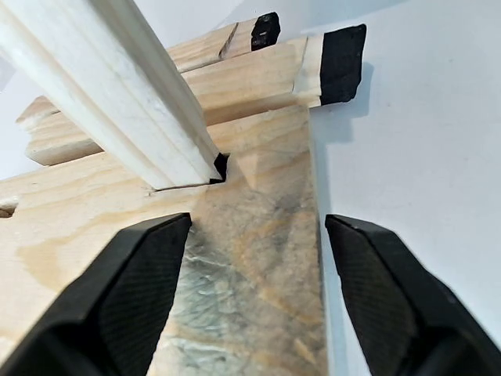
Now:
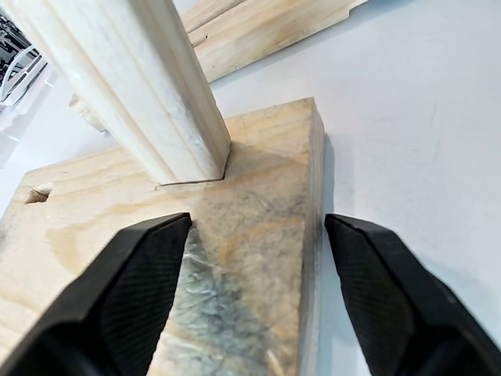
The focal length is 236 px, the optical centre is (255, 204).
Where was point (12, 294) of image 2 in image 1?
out of view
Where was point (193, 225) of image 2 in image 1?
moved
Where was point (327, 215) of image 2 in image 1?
on the gripper
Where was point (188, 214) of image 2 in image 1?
on the gripper
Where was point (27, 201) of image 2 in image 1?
out of view
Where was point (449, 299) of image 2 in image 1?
on the gripper
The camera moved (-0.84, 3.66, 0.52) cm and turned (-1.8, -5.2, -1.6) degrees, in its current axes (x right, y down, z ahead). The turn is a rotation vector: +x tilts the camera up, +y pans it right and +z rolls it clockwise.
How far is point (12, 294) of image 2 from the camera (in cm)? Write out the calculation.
Same point in image 1: out of view, so can't triangulate
Estimated depth ≈ 13.2 cm
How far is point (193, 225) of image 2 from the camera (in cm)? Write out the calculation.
Same point in image 1: it moved, so can't triangulate
Estimated depth ≈ 10.1 cm
